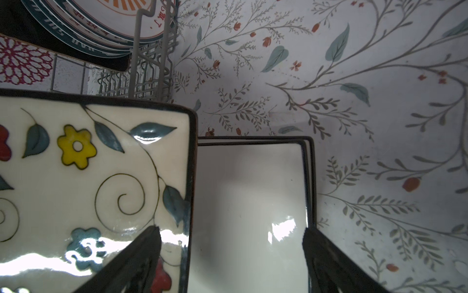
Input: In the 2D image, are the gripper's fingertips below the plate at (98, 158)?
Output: Yes
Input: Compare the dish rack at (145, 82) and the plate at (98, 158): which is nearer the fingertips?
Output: The plate
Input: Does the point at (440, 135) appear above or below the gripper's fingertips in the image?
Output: Above
